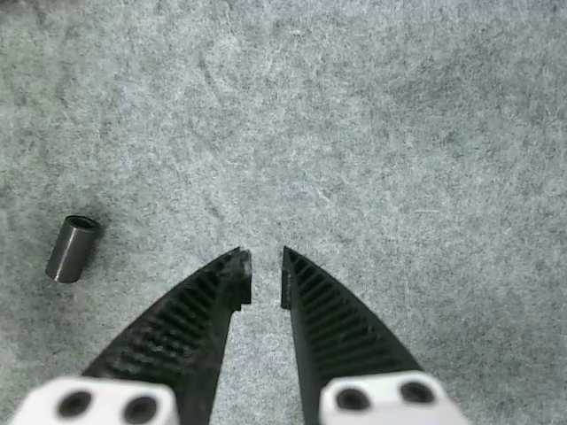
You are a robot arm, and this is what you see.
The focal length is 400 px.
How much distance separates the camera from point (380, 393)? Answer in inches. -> 3.0 in
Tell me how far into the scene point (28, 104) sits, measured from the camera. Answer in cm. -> 21.6 cm
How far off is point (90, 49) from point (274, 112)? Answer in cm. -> 10.0 cm
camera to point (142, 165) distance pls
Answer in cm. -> 21.8 cm
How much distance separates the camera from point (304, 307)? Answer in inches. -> 4.3 in
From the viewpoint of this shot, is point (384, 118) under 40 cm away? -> yep
